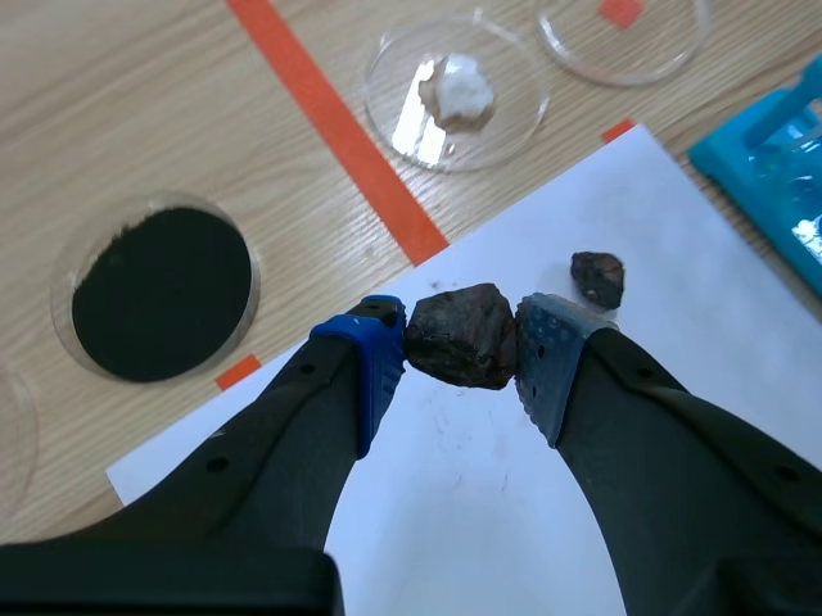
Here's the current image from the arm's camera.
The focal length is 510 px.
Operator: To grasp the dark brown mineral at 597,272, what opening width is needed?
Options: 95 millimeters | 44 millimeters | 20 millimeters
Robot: 20 millimeters
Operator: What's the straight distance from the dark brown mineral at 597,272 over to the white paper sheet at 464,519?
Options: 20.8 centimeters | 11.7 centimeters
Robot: 11.7 centimeters
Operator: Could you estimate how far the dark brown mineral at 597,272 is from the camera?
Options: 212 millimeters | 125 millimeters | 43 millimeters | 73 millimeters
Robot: 212 millimeters
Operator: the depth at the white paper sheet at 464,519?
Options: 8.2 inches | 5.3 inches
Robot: 8.2 inches
